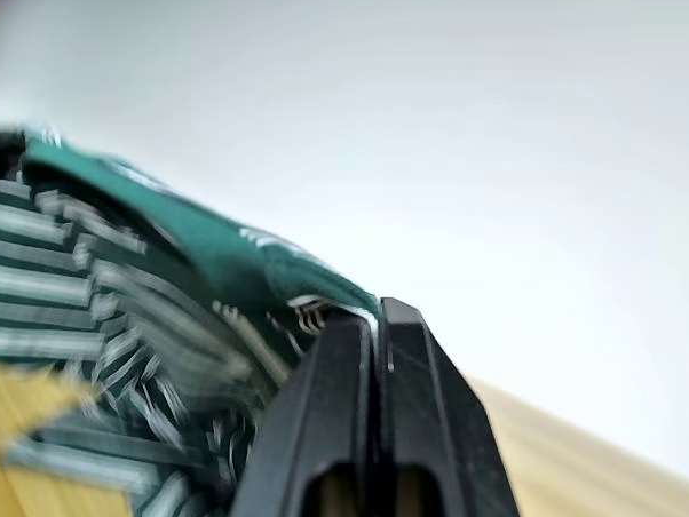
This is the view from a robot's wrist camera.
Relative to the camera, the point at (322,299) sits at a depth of 3.3 inches.
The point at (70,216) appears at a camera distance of 6.6 inches.
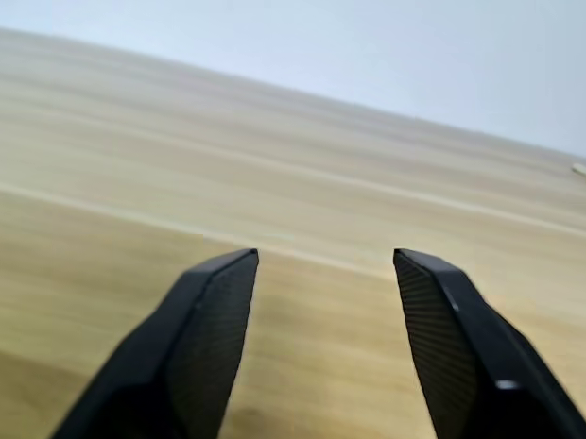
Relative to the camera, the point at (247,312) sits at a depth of 3.6 inches.
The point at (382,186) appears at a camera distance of 11.3 inches.
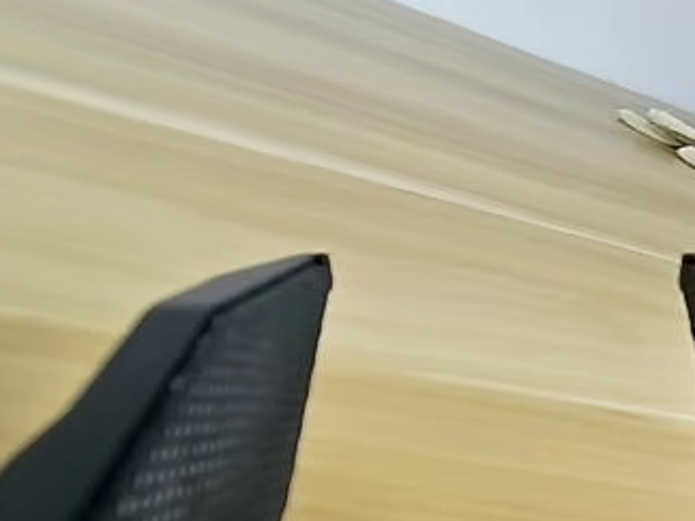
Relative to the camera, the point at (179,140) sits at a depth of 10.3 inches.
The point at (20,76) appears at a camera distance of 10.4 inches.
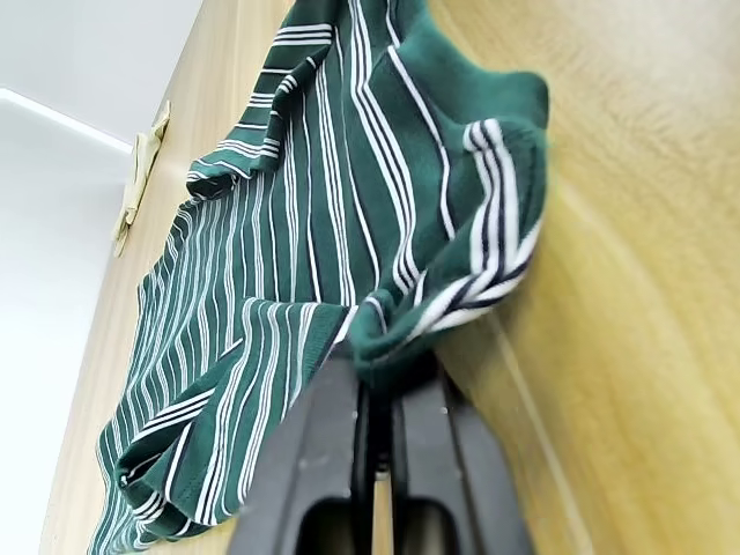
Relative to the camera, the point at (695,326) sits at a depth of 2.7 inches.
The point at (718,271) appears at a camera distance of 2.6 inches.
